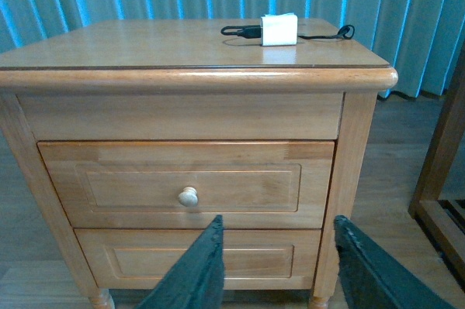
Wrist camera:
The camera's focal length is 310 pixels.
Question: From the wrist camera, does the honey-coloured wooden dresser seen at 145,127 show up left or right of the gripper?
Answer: It's left for the honey-coloured wooden dresser seen at 145,127.

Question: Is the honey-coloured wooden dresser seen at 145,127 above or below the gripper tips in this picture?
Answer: The honey-coloured wooden dresser seen at 145,127 appears above the gripper tips in the picture.

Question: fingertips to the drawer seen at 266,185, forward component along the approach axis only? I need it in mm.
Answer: Something like 259 mm.

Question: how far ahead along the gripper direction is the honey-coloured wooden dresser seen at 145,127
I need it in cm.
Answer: About 25.8 cm.

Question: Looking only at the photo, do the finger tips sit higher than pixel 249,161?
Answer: No.

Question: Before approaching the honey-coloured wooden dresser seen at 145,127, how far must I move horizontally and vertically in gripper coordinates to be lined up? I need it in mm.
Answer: The sideways and vertical offset from the gripper's axis to the honey-coloured wooden dresser seen at 145,127 is 132 mm left and 87 mm down.

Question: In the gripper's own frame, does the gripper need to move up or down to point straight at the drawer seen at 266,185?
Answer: To aim directly at the drawer seen at 266,185, the end effector must shift, in its own frame, down.

